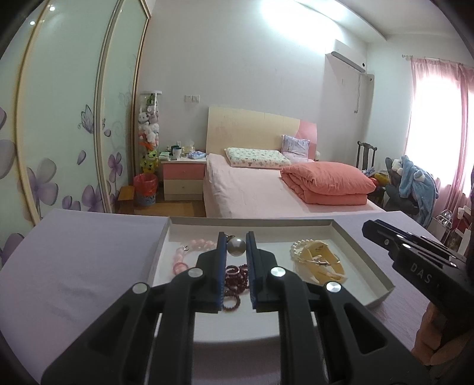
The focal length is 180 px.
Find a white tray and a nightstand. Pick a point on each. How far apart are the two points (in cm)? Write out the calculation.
White tray: pixel (240, 325), depth ≈ 16.4 cm
Nightstand: pixel (183, 175), depth ≈ 185.5 cm
Difference in the image plane ≈ 65.1 cm
Depth difference = 185.5 - 16.4 = 169.1 cm
Total distance = √(difference in the image plane² + depth difference²) = √(65.1² + 169.1²) = 181.2 cm
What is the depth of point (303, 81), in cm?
203.3
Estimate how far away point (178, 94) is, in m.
1.810
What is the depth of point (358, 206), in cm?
127.3
